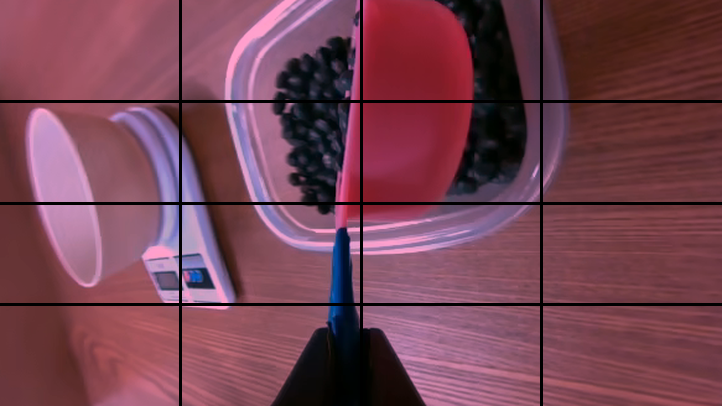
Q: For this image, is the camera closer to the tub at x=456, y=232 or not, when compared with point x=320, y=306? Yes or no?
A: Yes
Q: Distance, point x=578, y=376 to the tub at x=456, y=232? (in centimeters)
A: Approx. 12.6cm
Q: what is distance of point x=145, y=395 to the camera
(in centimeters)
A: Approx. 67.6cm
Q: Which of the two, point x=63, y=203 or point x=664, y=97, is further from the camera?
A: Point x=63, y=203
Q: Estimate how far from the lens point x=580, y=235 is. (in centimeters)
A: Approx. 19.3cm
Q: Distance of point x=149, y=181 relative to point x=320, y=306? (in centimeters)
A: Approx. 19.2cm
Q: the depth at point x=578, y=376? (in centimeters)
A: Approx. 20.9cm
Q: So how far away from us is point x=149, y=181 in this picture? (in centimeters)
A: Approx. 35.7cm
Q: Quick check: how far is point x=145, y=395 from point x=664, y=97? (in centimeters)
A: Approx. 80.4cm
